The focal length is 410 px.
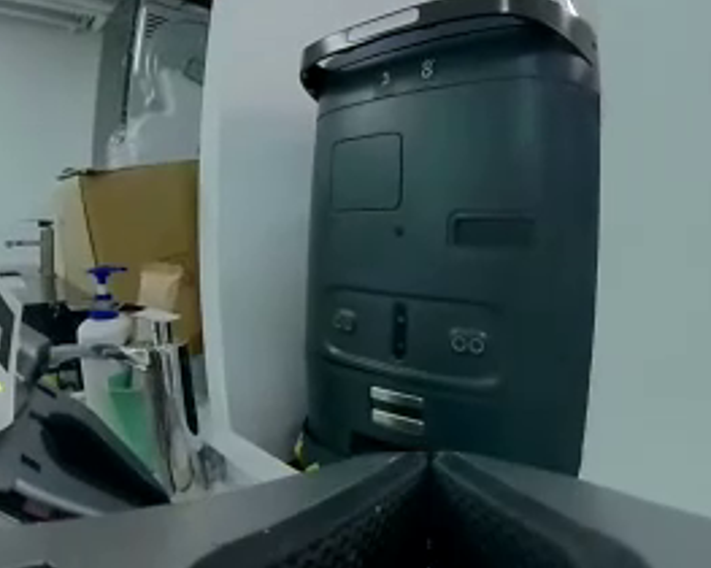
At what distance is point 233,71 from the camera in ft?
2.677

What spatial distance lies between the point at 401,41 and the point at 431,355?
0.477m

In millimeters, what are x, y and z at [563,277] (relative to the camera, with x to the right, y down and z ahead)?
(274, -7, 494)

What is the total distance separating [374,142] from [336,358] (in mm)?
389

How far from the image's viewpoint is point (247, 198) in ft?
2.902

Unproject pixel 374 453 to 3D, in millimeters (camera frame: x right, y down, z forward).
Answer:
(28, 305, 717)

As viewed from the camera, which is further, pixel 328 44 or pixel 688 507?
pixel 328 44

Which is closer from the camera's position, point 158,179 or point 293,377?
point 158,179

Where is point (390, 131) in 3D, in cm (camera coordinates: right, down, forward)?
(5.1, -24.2, 61.9)

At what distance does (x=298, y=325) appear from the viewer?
1.011 m

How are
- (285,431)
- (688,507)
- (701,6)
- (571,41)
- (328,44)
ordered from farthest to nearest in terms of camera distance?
(285,431) > (328,44) > (571,41) > (688,507) > (701,6)

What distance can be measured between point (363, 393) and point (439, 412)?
5.95 inches

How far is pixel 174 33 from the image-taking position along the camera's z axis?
154.0 centimetres

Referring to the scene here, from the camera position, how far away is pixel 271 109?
0.897 meters

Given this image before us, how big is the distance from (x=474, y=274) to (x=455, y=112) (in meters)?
0.237

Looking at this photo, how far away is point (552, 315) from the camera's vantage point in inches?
19.72

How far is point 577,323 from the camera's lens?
502mm

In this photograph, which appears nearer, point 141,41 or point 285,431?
point 285,431

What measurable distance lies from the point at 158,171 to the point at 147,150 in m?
0.814

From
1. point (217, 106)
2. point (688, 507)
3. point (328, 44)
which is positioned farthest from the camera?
point (217, 106)

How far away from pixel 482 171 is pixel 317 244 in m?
0.356

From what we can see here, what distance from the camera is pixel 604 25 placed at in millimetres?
141

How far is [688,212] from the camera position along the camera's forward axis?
0.131 metres
